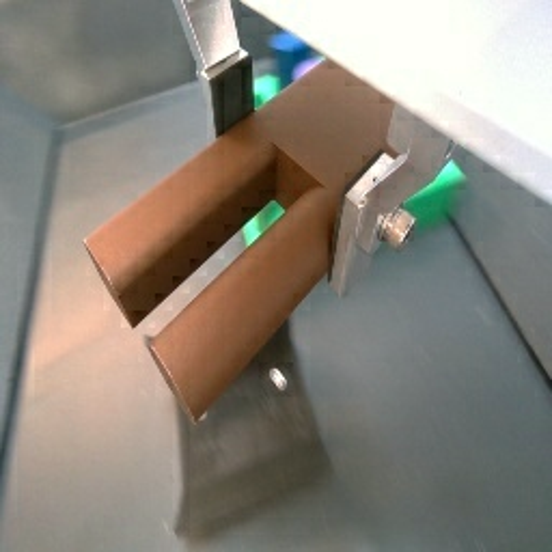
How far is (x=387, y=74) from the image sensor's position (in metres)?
0.071

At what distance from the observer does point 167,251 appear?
0.125 metres

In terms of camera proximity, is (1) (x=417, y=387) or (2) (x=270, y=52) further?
(2) (x=270, y=52)

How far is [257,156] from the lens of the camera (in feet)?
0.469

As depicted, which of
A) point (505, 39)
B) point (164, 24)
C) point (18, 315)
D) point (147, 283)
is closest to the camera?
point (505, 39)

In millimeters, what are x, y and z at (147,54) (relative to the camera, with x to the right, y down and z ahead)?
(-199, -270, 543)

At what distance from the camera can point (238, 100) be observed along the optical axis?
149mm

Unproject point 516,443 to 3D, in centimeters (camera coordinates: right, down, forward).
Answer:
(20.5, 10.4, 27.7)

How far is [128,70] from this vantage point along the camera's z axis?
54.7 cm

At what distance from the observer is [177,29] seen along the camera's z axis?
537 mm

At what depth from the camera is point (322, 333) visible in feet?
1.118

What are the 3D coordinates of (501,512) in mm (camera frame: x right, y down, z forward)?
(178, 137, 257)

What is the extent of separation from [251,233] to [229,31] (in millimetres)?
208

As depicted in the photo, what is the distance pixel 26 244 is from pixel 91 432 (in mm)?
226

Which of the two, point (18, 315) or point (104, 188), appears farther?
point (104, 188)

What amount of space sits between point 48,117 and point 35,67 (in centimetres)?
5.7

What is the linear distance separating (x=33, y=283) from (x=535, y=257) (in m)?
0.548

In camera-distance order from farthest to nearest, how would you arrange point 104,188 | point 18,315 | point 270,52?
1. point 270,52
2. point 104,188
3. point 18,315

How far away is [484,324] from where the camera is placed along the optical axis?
0.327 meters

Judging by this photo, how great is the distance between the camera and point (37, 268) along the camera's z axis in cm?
42.1

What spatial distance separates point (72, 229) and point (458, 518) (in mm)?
489

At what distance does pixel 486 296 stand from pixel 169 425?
1.077ft

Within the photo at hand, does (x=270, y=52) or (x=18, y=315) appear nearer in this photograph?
(x=18, y=315)
